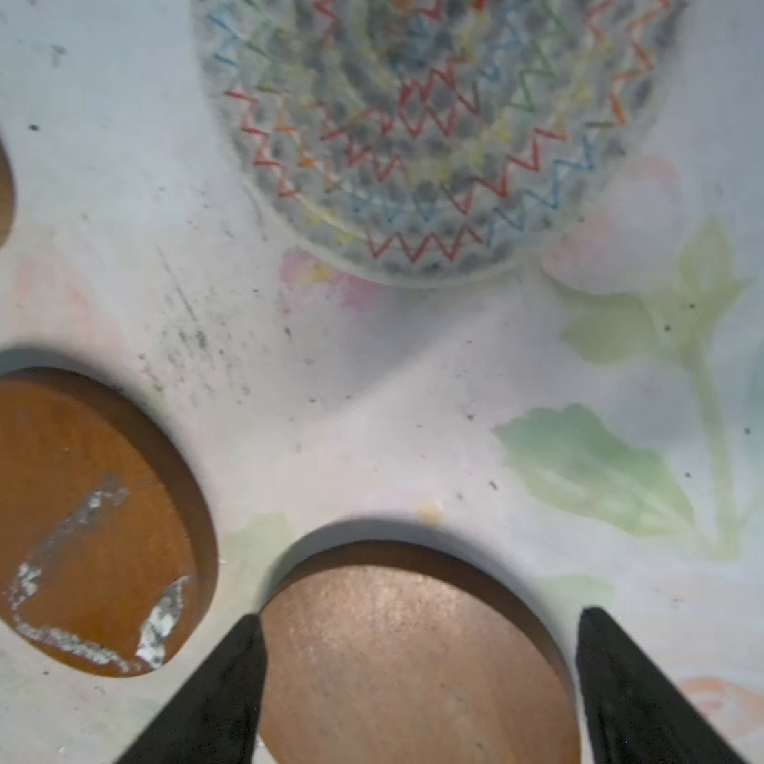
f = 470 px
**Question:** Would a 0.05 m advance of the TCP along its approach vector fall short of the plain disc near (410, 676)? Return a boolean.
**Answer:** False

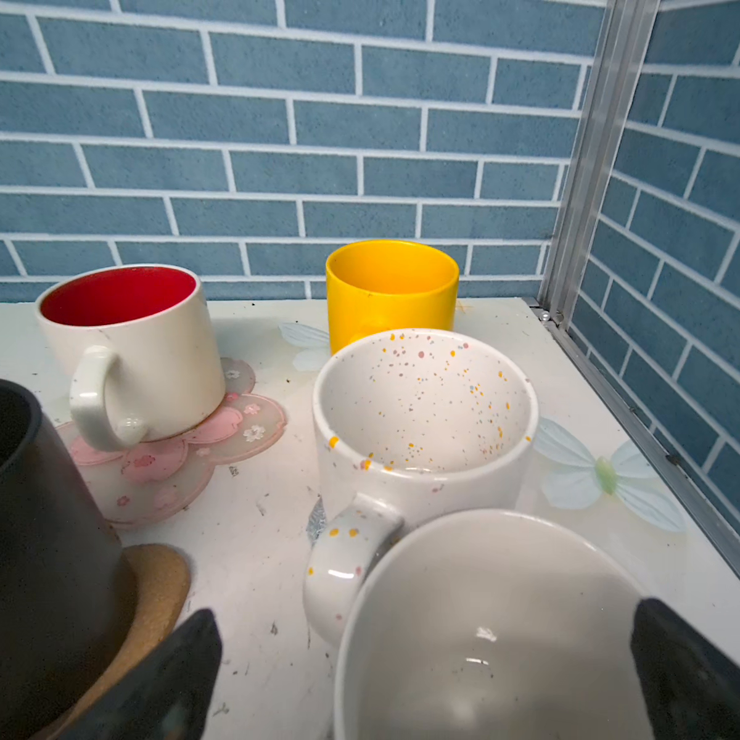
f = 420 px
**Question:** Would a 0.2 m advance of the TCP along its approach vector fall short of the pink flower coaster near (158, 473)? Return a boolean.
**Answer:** False

